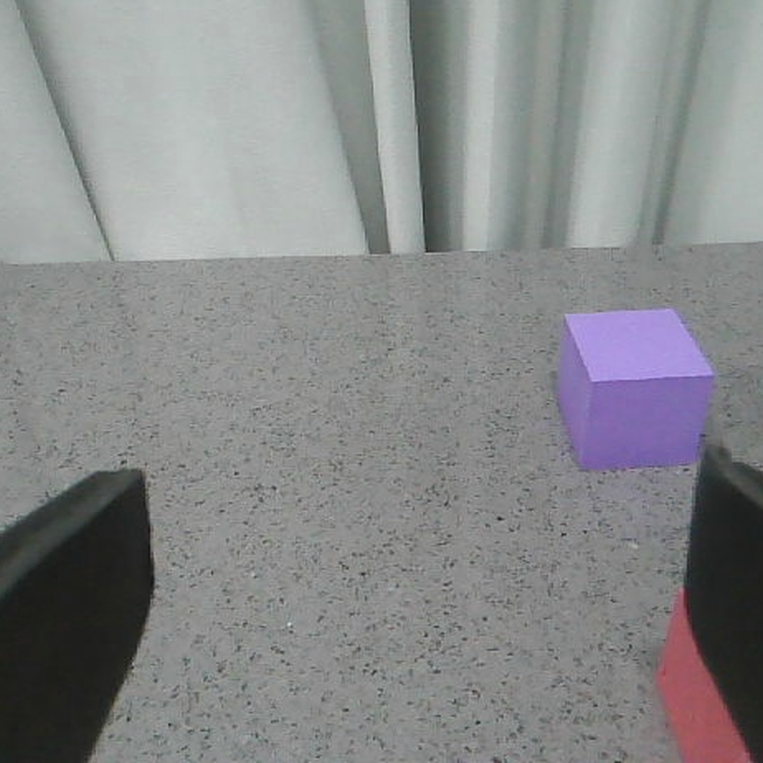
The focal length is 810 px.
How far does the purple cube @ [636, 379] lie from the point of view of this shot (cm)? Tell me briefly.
Somewhere near 39.2 centimetres.

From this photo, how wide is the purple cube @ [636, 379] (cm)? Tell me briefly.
Just about 8.3 centimetres.

